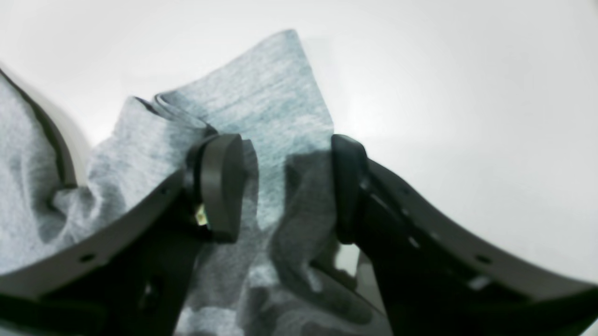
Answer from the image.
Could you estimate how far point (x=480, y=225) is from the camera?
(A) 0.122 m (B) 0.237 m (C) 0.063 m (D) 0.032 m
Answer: (A) 0.122 m
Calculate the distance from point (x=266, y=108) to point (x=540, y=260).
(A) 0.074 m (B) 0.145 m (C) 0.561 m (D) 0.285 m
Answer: (B) 0.145 m
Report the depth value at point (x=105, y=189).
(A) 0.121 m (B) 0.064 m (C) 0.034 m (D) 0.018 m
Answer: (A) 0.121 m
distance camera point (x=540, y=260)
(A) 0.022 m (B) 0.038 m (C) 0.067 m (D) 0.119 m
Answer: (D) 0.119 m
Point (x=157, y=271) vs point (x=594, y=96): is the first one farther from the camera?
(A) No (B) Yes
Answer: (A) No
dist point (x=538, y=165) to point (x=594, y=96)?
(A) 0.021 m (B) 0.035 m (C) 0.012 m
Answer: (B) 0.035 m
